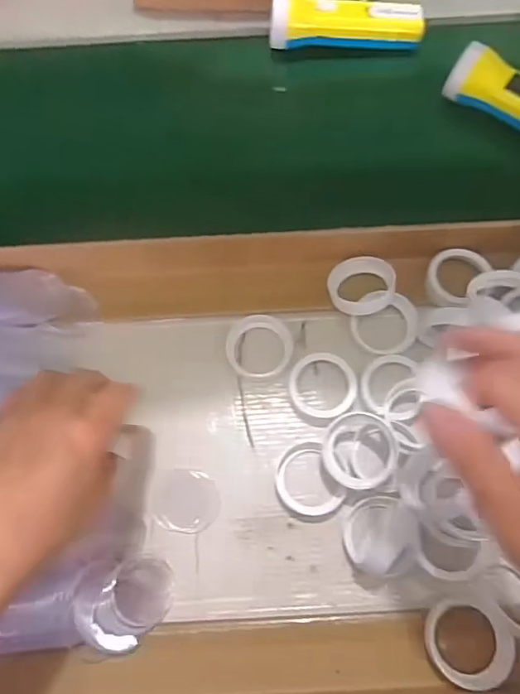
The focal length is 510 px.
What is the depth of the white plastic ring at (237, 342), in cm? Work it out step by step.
Edges: (225, 347), (294, 347)
True span ≈ 5.7 cm
Span in the image = 294 - 225 = 69 px
Distance from the camera = focal length * true span / span in the image = 510 * 5.7 / 69 = 42.1 cm
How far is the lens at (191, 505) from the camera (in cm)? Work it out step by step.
Edges: (155, 502), (220, 502)
True span ≈ 5.0 cm
Span in the image = 220 - 155 = 65 px
Distance from the camera = focal length * true span / span in the image = 510 * 5.0 / 65 = 39.2 cm
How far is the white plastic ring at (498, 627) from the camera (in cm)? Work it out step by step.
Edges: (470, 597), (470, 691)
True span ≈ 6.3 cm
Span in the image = 691 - 597 = 94 px
Distance from the camera = focal length * true span / span in the image = 510 * 6.3 / 94 = 34.2 cm
